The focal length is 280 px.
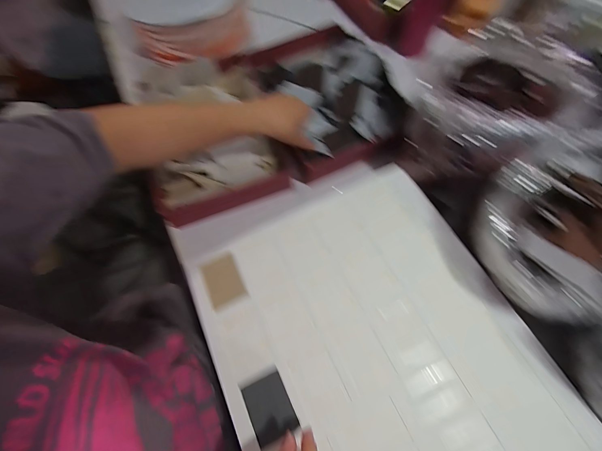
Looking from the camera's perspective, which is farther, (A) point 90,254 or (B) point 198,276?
(A) point 90,254

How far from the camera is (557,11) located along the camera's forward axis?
0.464 meters

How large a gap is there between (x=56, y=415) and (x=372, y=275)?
1.034ft

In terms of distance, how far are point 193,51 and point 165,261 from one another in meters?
0.943

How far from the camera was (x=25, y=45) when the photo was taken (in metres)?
0.879

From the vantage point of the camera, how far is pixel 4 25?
83.3 cm

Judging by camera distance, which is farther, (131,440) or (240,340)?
(240,340)

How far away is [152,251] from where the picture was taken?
4.004 feet

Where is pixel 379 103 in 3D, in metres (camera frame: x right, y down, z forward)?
(0.134, -0.208, 0.469)

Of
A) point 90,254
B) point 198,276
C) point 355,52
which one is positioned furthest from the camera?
point 90,254

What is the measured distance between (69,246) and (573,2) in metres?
1.632

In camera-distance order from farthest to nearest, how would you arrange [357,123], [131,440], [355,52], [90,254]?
1. [90,254]
2. [355,52]
3. [357,123]
4. [131,440]

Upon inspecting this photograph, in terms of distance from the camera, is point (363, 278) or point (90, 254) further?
point (90, 254)

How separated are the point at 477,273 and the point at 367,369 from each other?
0.613ft

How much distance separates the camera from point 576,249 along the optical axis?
0.975 ft

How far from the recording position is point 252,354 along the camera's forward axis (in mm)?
337

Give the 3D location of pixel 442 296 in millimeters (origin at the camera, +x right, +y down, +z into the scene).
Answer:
(175, 88, 341)

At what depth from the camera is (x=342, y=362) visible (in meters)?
0.339

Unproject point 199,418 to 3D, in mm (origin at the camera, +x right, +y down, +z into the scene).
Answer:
(-118, 225, 322)

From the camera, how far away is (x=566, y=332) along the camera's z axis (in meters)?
0.310

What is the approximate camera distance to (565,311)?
0.955 feet

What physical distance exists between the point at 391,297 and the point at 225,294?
0.213 metres

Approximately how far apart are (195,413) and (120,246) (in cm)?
109.0
